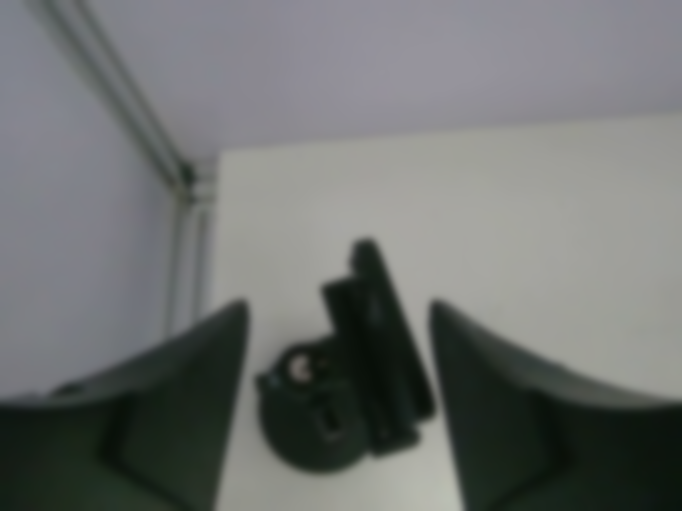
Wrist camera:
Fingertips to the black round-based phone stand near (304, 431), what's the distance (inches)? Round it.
9 inches

